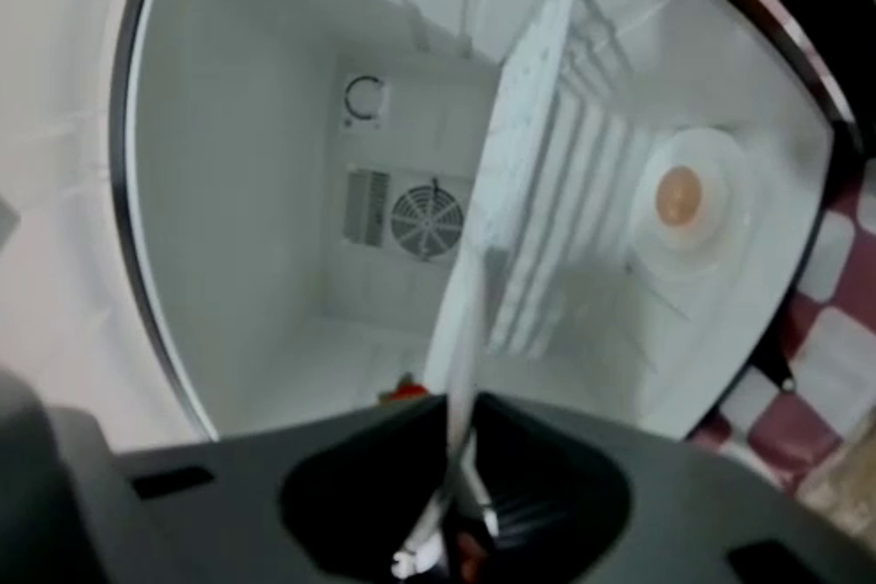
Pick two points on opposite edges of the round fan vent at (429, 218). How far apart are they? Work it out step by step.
True span ~ 8.1 cm
Endpoints: (401, 247), (452, 196)
Span in the image = sqrt((452 - 401)**2 + (247 - 196)**2) = 72 px
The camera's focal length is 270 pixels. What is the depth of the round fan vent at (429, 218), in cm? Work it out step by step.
Depth = focal length * true span / span in the image = 270 * 8.1 / 72 = 30.4 cm
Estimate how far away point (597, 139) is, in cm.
26.7
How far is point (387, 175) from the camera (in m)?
0.285
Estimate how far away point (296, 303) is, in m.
0.288
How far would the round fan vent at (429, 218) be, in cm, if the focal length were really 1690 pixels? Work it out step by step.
Depth = focal length * true span / span in the image = 1690 * 8.1 / 72 = 190.1 cm
